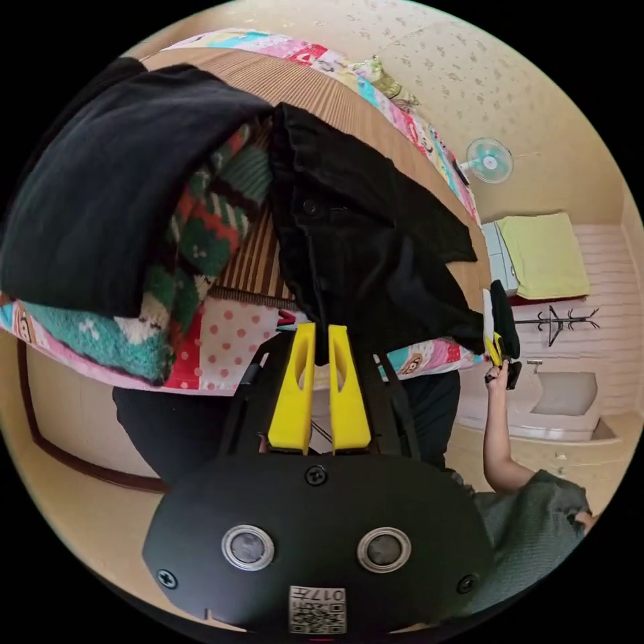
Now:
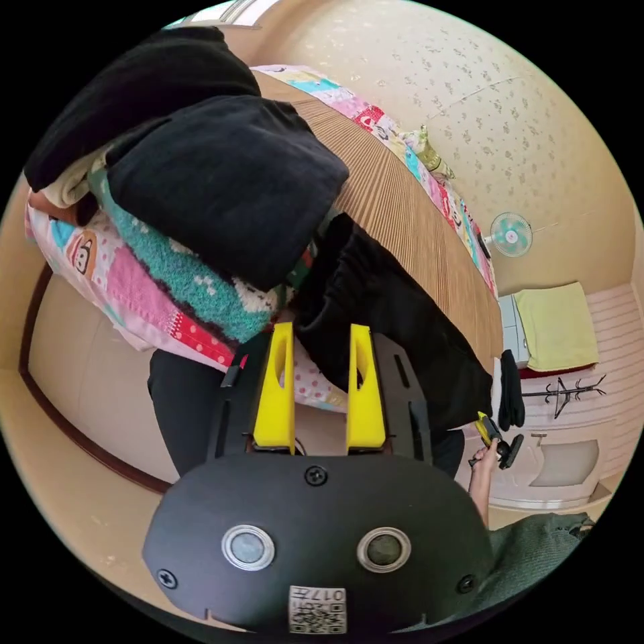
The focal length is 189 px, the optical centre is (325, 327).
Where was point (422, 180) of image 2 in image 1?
[381, 108]
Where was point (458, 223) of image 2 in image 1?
[429, 150]
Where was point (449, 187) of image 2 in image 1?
[414, 114]
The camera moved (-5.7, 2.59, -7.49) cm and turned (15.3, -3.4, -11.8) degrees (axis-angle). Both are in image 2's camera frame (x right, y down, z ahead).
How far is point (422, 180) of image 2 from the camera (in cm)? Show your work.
In image 1: (381, 108)
Lens distortion: too large to triangulate
Depth ≈ 76.7 cm
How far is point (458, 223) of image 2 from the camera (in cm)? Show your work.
In image 1: (429, 150)
Lens distortion: too large to triangulate
Depth ≈ 92.8 cm
